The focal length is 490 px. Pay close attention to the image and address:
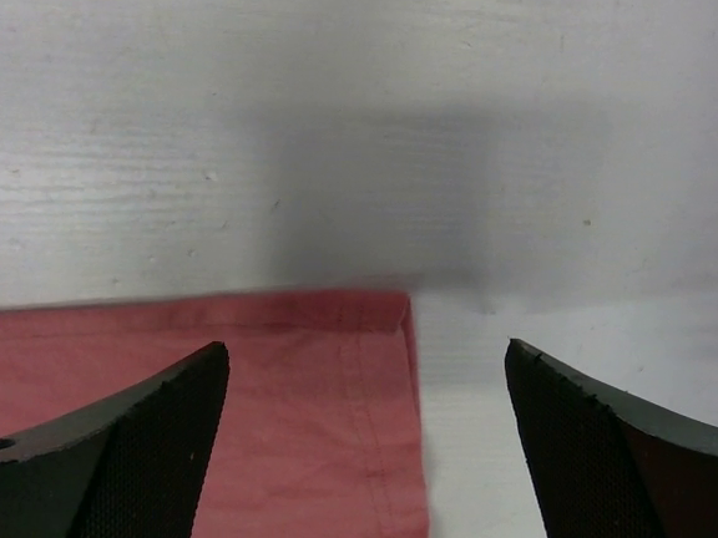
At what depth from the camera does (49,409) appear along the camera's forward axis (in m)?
0.17

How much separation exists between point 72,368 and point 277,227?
0.09 m

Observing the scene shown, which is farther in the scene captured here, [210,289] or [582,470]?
[210,289]

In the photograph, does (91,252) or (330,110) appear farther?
(91,252)

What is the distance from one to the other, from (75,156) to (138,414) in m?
0.07

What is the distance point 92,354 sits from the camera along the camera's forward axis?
16.1 centimetres

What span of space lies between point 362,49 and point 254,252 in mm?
64

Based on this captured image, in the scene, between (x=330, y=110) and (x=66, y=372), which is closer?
(x=330, y=110)

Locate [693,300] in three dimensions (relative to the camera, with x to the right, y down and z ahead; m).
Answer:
(0.112, 0.011, 0.160)

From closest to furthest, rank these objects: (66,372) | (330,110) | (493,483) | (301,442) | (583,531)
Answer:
1. (583,531)
2. (330,110)
3. (66,372)
4. (301,442)
5. (493,483)

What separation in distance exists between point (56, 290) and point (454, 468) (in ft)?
0.53

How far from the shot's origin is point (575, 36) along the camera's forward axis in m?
0.12

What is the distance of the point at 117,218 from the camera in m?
0.14

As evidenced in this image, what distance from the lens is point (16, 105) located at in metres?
0.12

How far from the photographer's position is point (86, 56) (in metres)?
0.12

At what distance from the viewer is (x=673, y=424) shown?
81 mm

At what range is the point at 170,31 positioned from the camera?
113 millimetres

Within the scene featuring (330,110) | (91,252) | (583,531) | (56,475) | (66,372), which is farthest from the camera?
(66,372)

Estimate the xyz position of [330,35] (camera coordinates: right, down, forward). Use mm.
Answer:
(-6, -54, 114)

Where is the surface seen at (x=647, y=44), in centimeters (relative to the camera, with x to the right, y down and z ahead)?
(6.9, -5.4, 11.6)

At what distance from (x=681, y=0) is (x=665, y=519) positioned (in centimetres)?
11.1

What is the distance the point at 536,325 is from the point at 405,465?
0.261 feet

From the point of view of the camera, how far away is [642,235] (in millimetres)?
146
